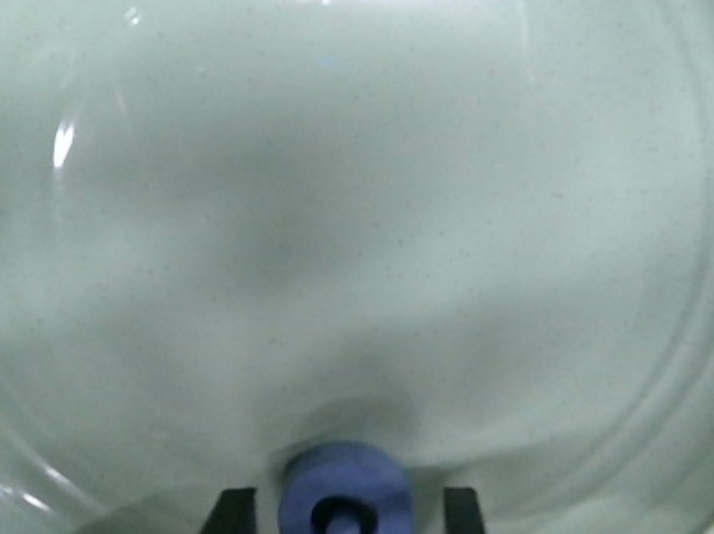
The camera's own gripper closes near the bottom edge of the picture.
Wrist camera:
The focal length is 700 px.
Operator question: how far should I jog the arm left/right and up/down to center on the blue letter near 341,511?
0.1 cm left / 0.5 cm up
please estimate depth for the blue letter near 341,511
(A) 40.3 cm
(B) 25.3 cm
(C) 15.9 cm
(C)
